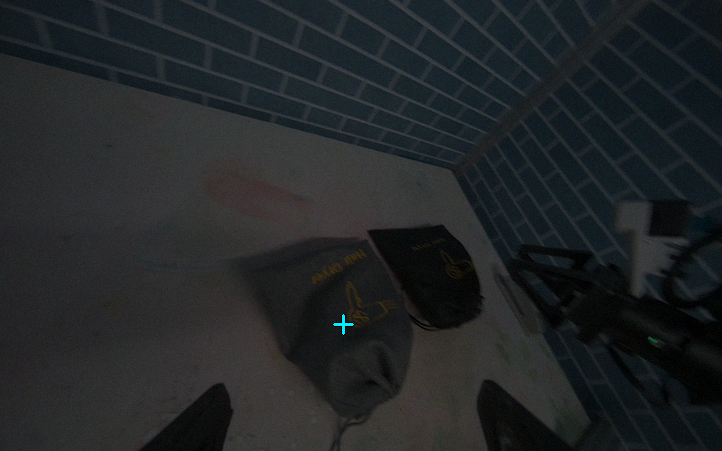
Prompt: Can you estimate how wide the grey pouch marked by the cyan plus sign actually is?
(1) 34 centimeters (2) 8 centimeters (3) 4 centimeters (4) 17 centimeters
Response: (4) 17 centimeters

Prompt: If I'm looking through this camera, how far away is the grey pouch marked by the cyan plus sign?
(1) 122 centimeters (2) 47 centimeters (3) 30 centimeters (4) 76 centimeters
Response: (3) 30 centimeters

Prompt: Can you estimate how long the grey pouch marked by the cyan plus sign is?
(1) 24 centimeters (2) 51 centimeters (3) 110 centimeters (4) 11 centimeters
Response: (1) 24 centimeters

